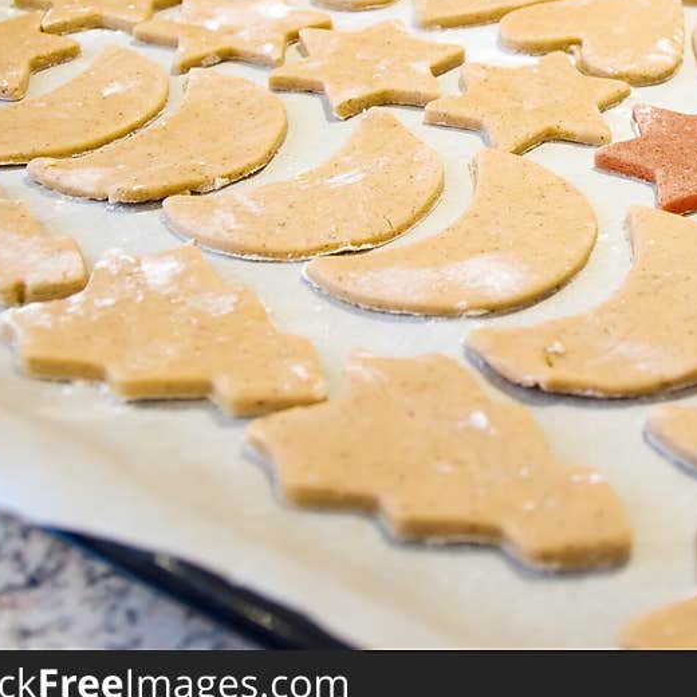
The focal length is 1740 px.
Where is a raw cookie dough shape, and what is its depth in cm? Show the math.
Location: (442, 467)
Edges: (255, 421), (630, 531)
Span in the image = sqrt((630 - 255)**2 + (531 - 421)**2) = 391 px
True span ~ 6.9 cm
Depth = focal length * true span / span in the image = 1740 * 6.9 / 391 = 30.7 cm
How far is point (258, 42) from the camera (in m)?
0.45
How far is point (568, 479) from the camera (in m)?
0.31
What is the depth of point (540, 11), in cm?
46.5
